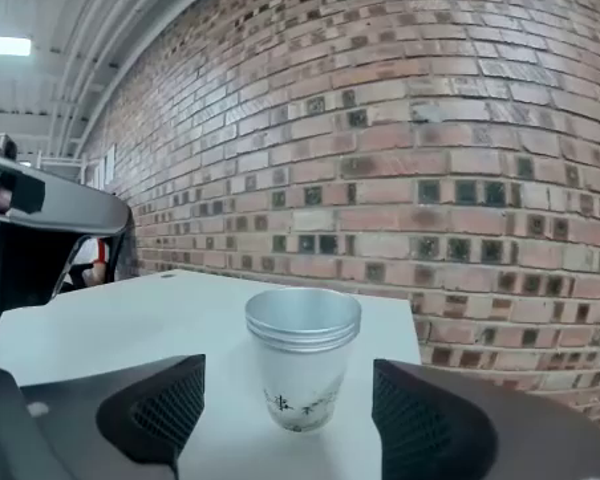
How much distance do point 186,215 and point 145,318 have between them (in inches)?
19.13

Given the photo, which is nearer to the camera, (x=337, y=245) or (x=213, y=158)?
(x=337, y=245)

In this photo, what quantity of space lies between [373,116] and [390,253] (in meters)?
0.305

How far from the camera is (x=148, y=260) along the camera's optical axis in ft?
2.838

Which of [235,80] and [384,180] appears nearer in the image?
[384,180]

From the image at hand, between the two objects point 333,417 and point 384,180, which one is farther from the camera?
point 384,180

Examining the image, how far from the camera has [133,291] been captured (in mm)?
421

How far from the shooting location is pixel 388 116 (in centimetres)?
39.0

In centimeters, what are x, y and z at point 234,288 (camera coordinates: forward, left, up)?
(47.8, 16.6, -12.1)

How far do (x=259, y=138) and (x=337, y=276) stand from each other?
0.429 m

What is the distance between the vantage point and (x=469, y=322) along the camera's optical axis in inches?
13.07

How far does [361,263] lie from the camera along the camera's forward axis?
434mm

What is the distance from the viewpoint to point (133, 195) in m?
0.914

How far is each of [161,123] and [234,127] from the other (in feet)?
1.713

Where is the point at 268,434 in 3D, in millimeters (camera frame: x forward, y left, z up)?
(116, 23, -155)

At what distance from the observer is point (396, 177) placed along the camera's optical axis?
39.5cm

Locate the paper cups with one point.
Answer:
(300, 361)

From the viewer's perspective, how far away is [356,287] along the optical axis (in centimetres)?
44.0
